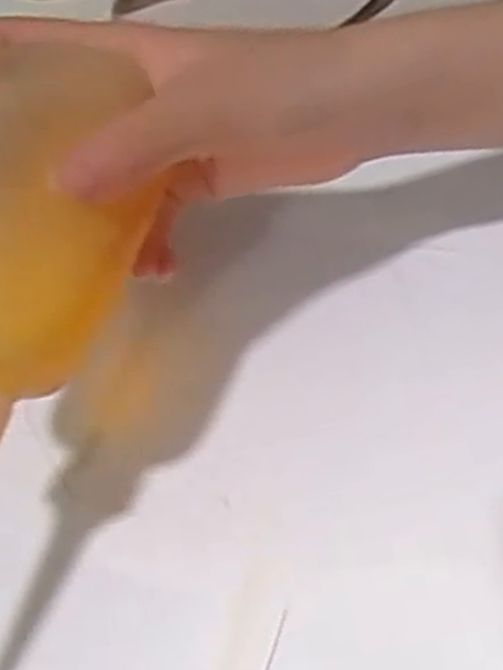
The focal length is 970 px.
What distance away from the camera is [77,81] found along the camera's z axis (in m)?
0.309

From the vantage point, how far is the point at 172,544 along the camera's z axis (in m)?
0.335

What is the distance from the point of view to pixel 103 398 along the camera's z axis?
1.262 feet

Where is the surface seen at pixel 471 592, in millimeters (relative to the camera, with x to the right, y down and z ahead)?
(71, 83, 307)

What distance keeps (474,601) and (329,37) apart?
0.189m

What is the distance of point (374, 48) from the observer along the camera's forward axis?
1.041 feet

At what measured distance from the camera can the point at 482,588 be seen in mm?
306

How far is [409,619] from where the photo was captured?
0.309 metres

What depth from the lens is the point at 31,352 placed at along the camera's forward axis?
281mm

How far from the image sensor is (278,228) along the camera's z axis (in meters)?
0.423

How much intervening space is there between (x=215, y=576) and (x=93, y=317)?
9.8cm

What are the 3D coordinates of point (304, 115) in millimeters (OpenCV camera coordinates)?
(17, -70, 306)

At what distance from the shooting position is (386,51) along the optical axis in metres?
0.317

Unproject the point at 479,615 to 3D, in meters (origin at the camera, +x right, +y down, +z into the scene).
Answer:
(0.072, 0.089, 0.302)

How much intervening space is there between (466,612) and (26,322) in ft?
0.532
